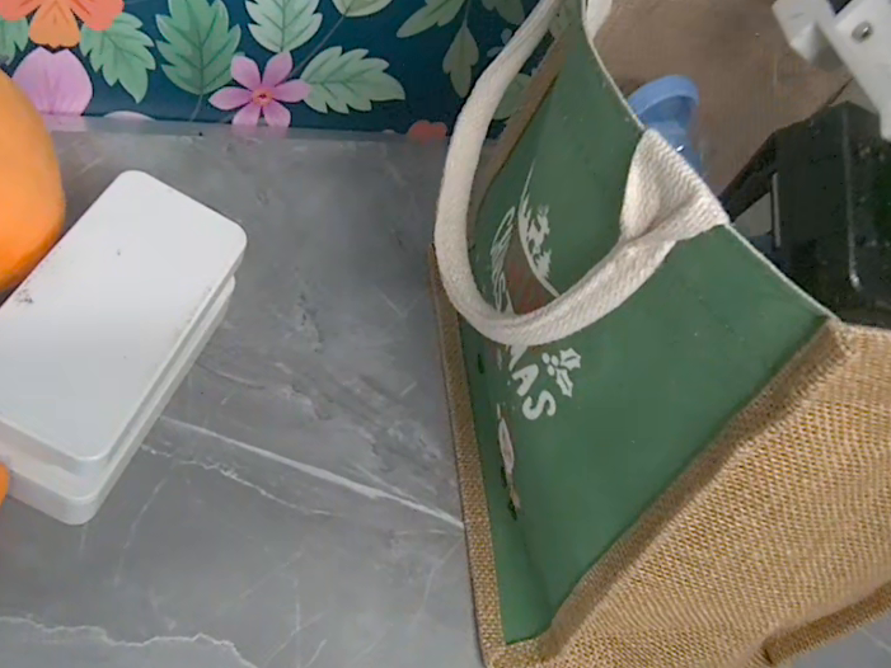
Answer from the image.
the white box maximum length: 14 cm.
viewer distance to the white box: 34 cm.
